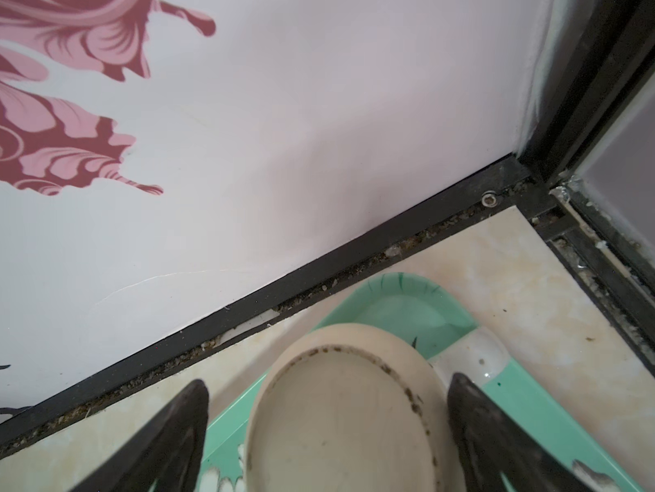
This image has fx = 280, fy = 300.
am i right that the mug seen at (340, 425) is further from camera than the green tray seen at (404, 298)
Answer: no
I'd like the distance from the camera to the spot at pixel (524, 41). I need it in inches.
Answer: 6 inches
I want to know how far the spot at pixel (479, 352) is from the camera. I need it in inches.
Answer: 5 inches
What's the depth to the spot at pixel (360, 136), in inches?
Answer: 7 inches
